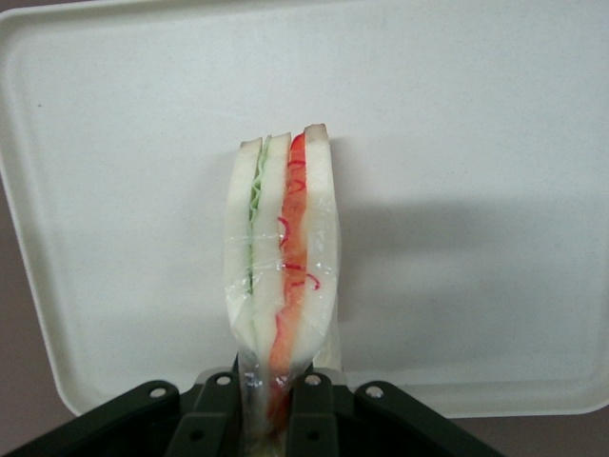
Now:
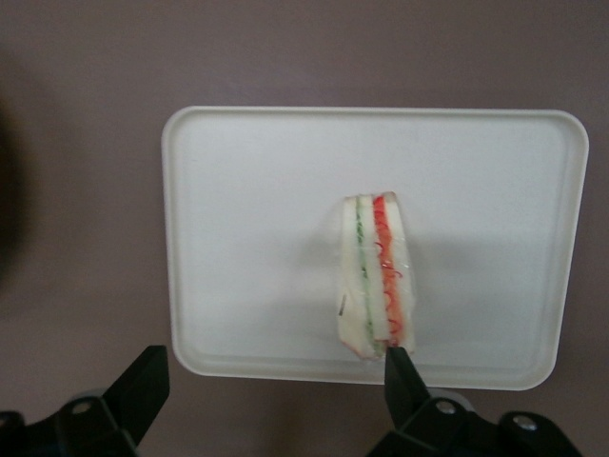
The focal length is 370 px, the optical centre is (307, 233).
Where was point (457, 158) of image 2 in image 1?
[455, 55]
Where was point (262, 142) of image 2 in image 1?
[138, 63]
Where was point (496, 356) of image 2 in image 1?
[538, 364]
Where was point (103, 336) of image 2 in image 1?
out of view
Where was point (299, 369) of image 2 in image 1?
hidden
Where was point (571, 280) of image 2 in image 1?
out of view
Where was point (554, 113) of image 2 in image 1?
out of view
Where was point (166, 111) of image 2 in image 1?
out of view
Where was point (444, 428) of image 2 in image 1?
on the gripper
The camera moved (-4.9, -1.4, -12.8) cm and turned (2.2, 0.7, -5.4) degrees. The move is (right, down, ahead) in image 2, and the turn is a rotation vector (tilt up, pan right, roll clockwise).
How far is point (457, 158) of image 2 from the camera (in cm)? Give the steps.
Same point in image 1: (455, 55)
Lens distortion: small
Without the rotation = (455, 55) rotated by (-2.2, -0.7, 5.4) degrees = (462, 87)
Disparity in y = 87 − 158 = -71 px
Pixels from centre = 87 − 233 = -146 px
Depth = (focal length × move down − pixels from centre × move ahead) ÷ disparity = (370 × (-1.4) − (-146) × (-12.8)) ÷ (-71) = (-518 − 1868.8) ÷ (-71) = -2386.8 ÷ (-71) = 33.6 cm
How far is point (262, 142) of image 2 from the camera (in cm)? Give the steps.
Same point in image 1: (138, 63)
Lens distortion: small
Without the rotation = (138, 63) rotated by (-2.2, -0.7, 5.4) degrees = (151, 64)
Disparity in x = 151 − 262 = -111 px
Pixels from centre = 151 − 307 = -156 px
Depth = (focal length × move right − pixels from centre × move ahead) ÷ disparity = (370 × (-4.9) − (-156) × (-12.8)) ÷ (-111) = (-1813 − 1996.8) ÷ (-111) = -3809.8 ÷ (-111) = 34.3 cm
